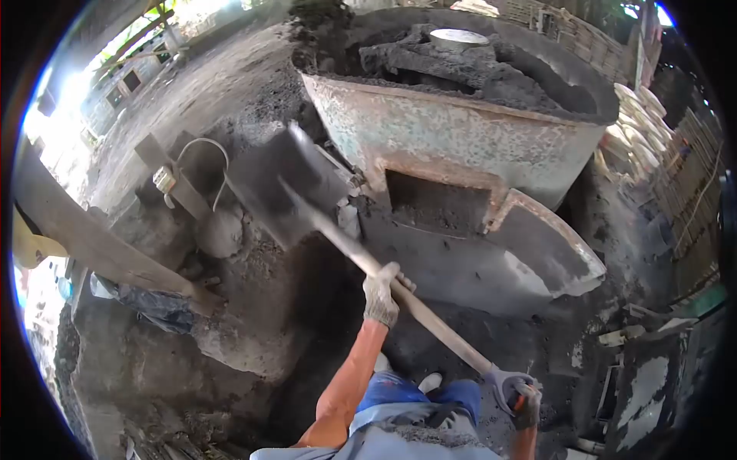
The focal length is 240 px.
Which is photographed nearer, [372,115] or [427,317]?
[427,317]

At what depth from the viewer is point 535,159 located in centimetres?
50.8

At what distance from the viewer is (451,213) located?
901 millimetres

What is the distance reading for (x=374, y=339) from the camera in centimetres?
41.8

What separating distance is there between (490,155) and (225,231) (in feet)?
3.034

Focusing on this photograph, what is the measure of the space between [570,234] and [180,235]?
4.402ft

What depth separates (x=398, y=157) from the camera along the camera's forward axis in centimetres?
66.9

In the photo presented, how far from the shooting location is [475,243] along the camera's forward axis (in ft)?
2.964

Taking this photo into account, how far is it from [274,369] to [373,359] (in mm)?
898

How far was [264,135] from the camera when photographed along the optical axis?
82.1 cm

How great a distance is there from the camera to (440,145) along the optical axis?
0.553 meters

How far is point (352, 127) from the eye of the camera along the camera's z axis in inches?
26.22

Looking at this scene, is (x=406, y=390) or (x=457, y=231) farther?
(x=457, y=231)

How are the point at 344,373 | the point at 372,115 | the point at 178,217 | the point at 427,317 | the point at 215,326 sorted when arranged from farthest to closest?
the point at 215,326
the point at 178,217
the point at 372,115
the point at 427,317
the point at 344,373

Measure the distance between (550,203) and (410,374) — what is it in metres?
1.129

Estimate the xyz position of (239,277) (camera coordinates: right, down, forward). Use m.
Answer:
(-0.536, 0.185, 0.811)

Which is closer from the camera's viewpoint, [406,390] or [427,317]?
[427,317]

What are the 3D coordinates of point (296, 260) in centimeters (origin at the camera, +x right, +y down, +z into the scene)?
(-35.0, 13.0, 100.6)

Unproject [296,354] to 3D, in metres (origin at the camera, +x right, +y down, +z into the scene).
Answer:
(-0.451, 0.710, 1.169)

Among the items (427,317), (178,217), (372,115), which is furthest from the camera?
(178,217)

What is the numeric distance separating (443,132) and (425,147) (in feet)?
0.269

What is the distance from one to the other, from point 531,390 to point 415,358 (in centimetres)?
90.4

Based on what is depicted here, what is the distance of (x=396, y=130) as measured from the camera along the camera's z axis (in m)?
0.575
